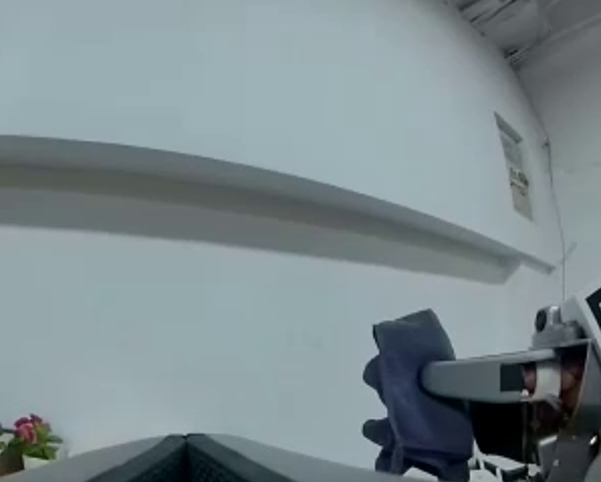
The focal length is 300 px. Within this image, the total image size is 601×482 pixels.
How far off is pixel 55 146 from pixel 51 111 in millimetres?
71

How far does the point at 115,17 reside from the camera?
56.7 cm

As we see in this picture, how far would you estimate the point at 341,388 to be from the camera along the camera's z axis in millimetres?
943

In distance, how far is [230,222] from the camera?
2.634 feet

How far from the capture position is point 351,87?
3.088 feet

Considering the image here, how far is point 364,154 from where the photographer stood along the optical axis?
0.899m

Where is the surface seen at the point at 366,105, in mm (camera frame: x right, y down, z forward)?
(212, -406, 958)

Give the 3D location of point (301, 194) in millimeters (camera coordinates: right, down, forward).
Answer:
(5, -127, 868)

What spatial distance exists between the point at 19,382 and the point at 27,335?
0.116 m

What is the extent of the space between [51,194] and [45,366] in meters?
0.413

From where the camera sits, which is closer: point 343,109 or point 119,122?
point 119,122

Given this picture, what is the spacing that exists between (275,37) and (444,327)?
48.24 inches

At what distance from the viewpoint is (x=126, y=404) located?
56.7 centimetres

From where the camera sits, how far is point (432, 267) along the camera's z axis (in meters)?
1.293

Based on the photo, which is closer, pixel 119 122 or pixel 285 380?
pixel 119 122

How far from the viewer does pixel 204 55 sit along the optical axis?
2.211ft

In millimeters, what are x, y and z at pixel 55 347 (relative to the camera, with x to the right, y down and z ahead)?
(-529, 233, 496)

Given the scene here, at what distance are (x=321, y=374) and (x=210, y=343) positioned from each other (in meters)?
0.376

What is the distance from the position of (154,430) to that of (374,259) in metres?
0.867

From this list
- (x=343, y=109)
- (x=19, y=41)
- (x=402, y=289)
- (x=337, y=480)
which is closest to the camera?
(x=337, y=480)

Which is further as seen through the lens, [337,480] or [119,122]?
[119,122]

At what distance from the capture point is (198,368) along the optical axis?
0.688m

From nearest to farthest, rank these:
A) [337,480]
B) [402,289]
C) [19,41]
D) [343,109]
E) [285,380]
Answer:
[337,480]
[19,41]
[285,380]
[343,109]
[402,289]
